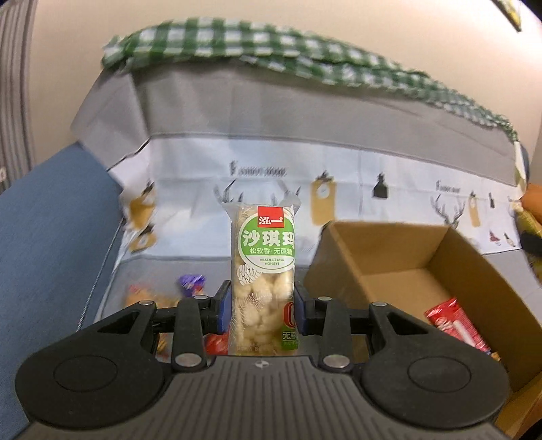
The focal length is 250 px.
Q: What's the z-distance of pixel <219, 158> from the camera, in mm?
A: 503
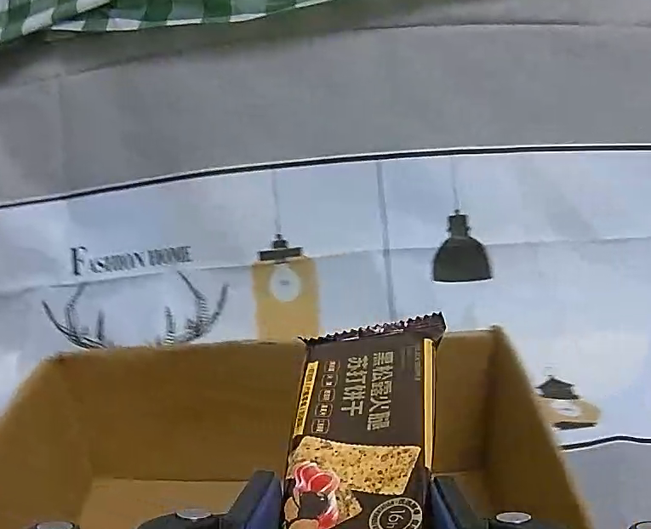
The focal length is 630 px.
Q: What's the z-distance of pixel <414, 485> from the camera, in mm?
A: 134
